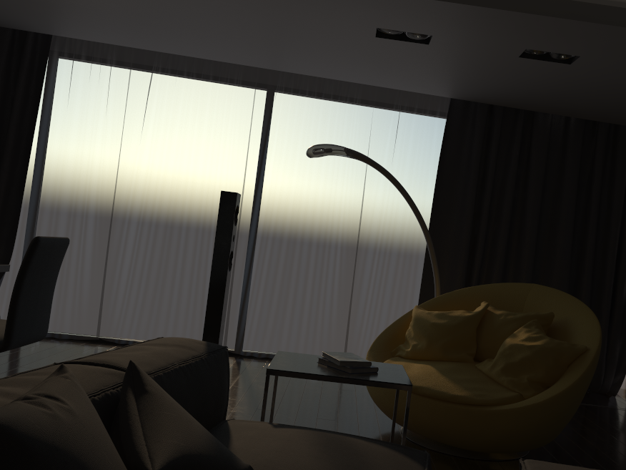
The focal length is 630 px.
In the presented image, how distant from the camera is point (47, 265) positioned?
131 inches

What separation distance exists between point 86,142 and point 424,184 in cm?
305

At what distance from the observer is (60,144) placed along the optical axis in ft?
18.9

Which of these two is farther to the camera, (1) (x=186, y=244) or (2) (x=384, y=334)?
(1) (x=186, y=244)

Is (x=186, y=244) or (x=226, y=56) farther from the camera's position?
(x=186, y=244)

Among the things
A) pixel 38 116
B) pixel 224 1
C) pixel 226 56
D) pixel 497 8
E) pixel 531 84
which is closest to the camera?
pixel 497 8

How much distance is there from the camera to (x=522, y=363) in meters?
3.45

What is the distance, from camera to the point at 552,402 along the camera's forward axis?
3.14 meters

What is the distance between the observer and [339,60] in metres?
4.80

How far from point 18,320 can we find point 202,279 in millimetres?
2651

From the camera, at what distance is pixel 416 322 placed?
4144 mm

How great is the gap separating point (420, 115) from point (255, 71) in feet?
5.15

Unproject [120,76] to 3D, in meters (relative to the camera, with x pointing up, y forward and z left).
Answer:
(1.39, 5.75, 1.68)

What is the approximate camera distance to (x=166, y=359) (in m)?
2.05

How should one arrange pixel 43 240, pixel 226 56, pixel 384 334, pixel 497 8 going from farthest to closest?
1. pixel 226 56
2. pixel 384 334
3. pixel 497 8
4. pixel 43 240

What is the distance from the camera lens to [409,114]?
5911 mm

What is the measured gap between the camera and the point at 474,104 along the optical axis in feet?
18.3

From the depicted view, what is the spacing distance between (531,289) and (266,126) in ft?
9.45

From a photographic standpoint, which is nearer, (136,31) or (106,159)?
(136,31)

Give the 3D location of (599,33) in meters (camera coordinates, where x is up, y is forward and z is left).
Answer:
(1.17, 3.51, -1.66)

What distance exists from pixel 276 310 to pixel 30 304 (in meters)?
2.80

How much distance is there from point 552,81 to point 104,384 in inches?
155

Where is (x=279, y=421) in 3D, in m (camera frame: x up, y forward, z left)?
(-1.13, 3.83, 0.20)
